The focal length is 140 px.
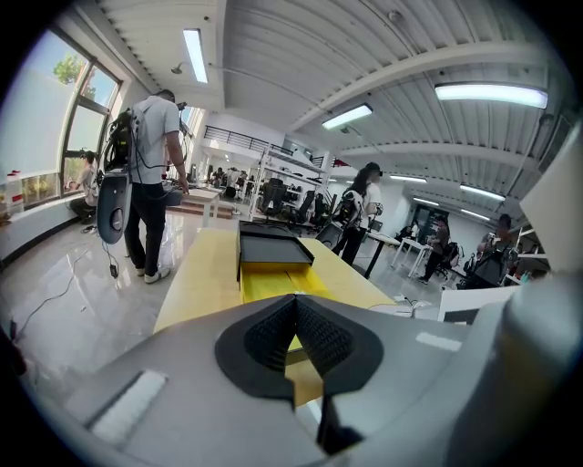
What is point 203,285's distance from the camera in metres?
1.352

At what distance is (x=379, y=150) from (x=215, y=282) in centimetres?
1793.5

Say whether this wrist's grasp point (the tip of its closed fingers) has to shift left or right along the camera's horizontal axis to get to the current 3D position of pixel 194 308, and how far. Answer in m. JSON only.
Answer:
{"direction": "left", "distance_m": 0.985}

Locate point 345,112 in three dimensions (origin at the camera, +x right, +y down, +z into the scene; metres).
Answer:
(3.566, -8.580, 7.806)

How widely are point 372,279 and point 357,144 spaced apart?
14824 millimetres

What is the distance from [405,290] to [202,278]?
45.162 ft

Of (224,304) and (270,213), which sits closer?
(224,304)

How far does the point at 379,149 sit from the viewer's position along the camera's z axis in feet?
41.477

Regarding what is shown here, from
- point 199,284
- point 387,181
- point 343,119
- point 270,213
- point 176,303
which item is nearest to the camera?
point 176,303

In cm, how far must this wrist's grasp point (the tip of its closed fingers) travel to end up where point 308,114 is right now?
1481.7

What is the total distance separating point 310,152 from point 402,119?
13986mm

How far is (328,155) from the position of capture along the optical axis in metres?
17.129

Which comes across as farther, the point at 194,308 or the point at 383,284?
the point at 383,284

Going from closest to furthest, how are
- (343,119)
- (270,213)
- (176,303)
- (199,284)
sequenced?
1. (176,303)
2. (199,284)
3. (343,119)
4. (270,213)

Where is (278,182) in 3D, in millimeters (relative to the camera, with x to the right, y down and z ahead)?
(-1765, -4674, 12878)

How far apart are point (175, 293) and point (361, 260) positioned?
1394.8cm

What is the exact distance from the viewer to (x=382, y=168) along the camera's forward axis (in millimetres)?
17418

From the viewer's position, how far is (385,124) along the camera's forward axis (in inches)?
347.67

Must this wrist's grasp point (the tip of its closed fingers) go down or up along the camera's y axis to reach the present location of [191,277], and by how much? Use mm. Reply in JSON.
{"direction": "down", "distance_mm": 516}

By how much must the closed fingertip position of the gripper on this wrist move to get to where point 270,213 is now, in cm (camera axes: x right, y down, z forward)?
(-262.4, -174.1, 1331.1)

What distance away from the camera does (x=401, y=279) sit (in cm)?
1085.7

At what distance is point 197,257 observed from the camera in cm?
177.3

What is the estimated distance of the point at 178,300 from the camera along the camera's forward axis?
3.385 ft

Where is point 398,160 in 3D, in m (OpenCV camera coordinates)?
(12.741, -8.734, 13.718)

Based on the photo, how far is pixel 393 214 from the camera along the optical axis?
19.264m

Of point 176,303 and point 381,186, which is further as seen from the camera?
point 381,186

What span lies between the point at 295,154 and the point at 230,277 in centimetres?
1931.1
